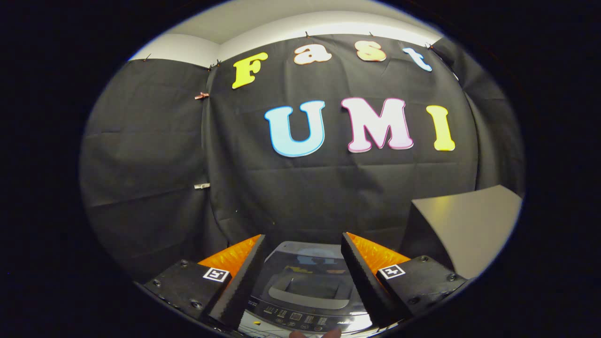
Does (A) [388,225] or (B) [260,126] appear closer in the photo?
(A) [388,225]

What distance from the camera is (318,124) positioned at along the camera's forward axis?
2.501 ft

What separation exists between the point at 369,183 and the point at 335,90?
604mm

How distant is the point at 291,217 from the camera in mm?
861

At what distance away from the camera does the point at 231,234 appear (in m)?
0.981

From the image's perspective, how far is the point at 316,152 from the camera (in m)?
0.784

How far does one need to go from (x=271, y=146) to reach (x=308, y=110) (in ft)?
1.013

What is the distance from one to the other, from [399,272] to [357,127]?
773 mm

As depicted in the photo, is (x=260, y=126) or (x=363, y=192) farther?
(x=260, y=126)

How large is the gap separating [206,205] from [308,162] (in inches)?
31.62

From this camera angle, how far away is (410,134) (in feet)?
2.136

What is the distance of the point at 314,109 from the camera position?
756 millimetres

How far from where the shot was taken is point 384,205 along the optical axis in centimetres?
72.9

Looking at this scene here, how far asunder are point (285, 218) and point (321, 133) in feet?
1.931

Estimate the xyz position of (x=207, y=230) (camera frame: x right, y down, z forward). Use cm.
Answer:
(-71.9, 47.2, 90.9)

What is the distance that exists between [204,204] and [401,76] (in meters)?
1.615

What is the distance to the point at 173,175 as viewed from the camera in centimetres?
70.6

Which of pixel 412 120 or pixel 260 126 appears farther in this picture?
pixel 260 126

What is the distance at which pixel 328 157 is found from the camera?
2.536 ft

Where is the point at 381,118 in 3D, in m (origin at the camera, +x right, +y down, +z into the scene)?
(0.403, -0.342, 0.679)

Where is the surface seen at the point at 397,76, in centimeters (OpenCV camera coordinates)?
(55.5, -67.3, 59.6)
